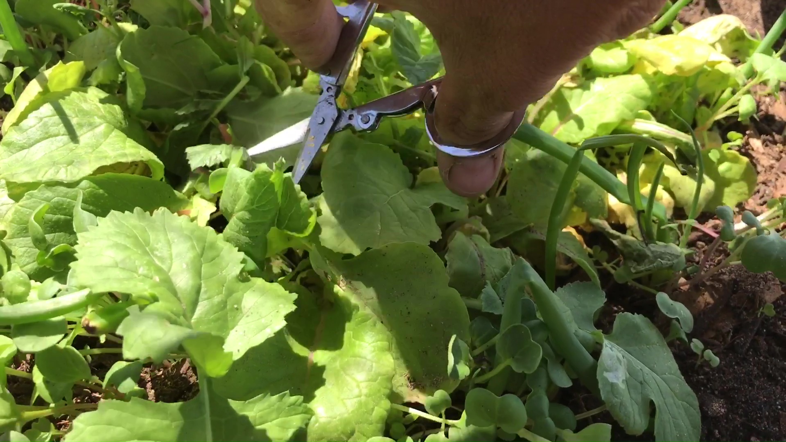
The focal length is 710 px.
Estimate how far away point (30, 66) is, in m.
0.306
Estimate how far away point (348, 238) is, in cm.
24.7
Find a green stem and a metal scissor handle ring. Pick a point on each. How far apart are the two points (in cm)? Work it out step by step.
Green stem: at (586, 166), depth ≈ 27.8 cm
Metal scissor handle ring: at (470, 148), depth ≈ 23.6 cm
Difference across the image ≈ 5.0 cm
Depth difference = 27.8 - 23.6 = 4.2 cm
Distance = √(difference across the image² + depth difference²) = √(5.0² + 4.2²) = 6.5 cm
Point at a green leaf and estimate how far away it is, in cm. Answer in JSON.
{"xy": [181, 278], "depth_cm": 20.6}
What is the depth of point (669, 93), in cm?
34.0
